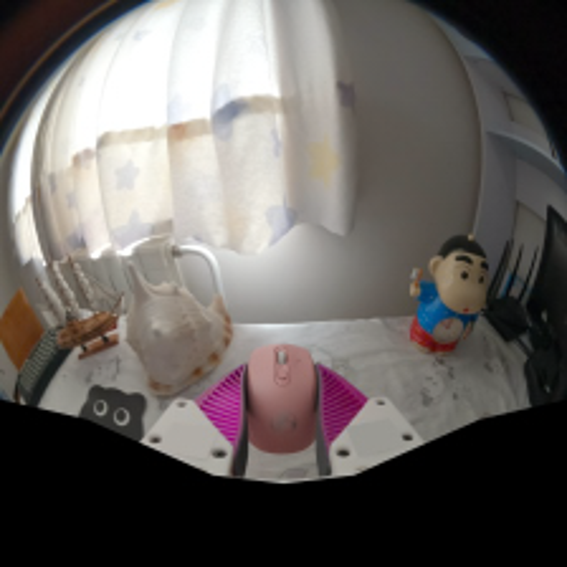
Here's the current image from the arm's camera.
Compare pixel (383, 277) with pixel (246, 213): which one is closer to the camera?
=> It's pixel (246, 213).
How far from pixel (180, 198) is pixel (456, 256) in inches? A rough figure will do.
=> I'd say 22 in.
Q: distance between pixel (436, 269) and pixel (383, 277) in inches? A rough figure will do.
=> ~14 in
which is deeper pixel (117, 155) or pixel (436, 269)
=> I think pixel (117, 155).
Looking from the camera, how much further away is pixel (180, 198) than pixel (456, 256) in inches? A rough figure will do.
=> About 7 in further away.
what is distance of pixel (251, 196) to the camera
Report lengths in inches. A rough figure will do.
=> Somewhere near 16 in.
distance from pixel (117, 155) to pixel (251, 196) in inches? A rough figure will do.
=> ~16 in
